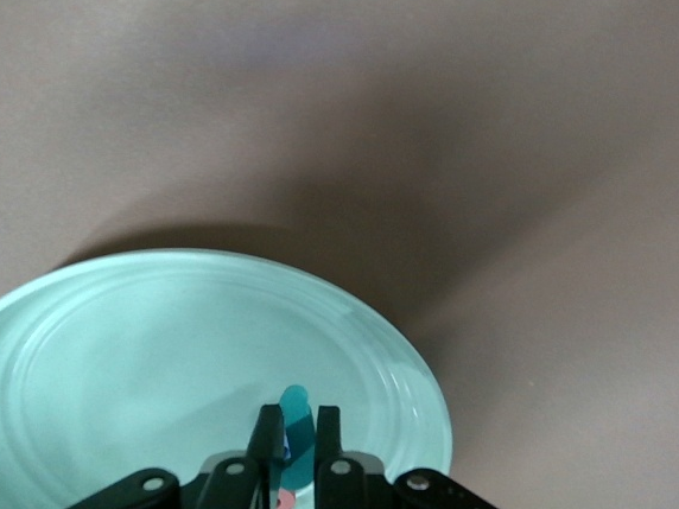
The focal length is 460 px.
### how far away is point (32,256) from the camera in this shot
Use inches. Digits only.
6.3

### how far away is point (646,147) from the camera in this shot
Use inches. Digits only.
6.3

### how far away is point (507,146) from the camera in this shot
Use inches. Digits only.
6.2

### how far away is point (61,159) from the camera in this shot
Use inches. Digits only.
5.8

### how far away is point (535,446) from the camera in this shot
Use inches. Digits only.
8.7

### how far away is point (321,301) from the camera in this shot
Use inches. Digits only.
6.0

